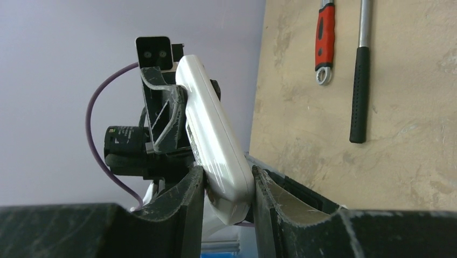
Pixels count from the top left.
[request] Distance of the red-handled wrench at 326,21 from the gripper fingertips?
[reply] 34.6 centimeters.
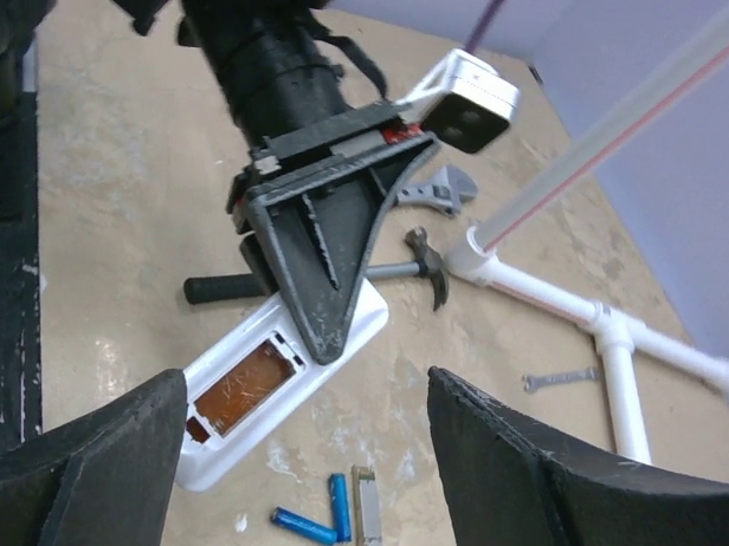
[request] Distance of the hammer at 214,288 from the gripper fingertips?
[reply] 23.7 centimeters.
